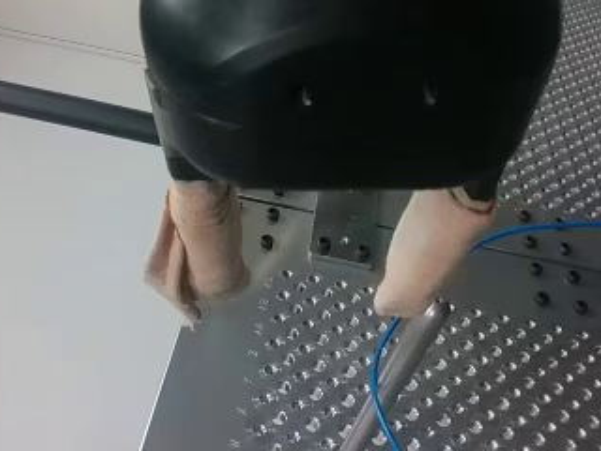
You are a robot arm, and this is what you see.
Of the small bolted plate seen at x=346, y=230 and the thin upright metal post seen at x=397, y=367, which sits deeper in the scene? Answer: the small bolted plate
Please verify whether the lens is less than 320 cm from the surface at x=29, y=168. Answer: yep
At what distance from the camera does the surface at x=30, y=79 appear in centimeters? Answer: approx. 157 cm
distance from camera to the surface at x=47, y=151 in centimeters? Answer: approx. 142 cm
Kindly provide the distance between the small bolted plate seen at x=346, y=230 and the surface at x=30, y=79. Give it in centimeters. Answer: approx. 143 cm
Estimate the distance between the camera and the surface at x=183, y=399. Give it in centimeters. Answer: approx. 33 cm
Any idea how far the surface at x=29, y=168 is from the thin upright metal post seen at x=397, y=367 in centimeters? Answer: approx. 134 cm
What depth does the camera see the surface at x=55, y=228 at in centimeters? Answer: approx. 126 cm
